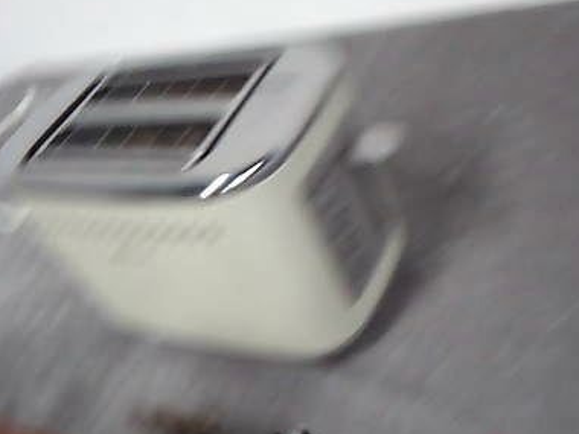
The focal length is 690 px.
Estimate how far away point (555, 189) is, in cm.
52.7
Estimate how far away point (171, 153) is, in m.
0.403
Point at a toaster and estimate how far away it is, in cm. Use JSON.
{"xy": [206, 191], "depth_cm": 37.3}
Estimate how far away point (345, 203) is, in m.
0.429
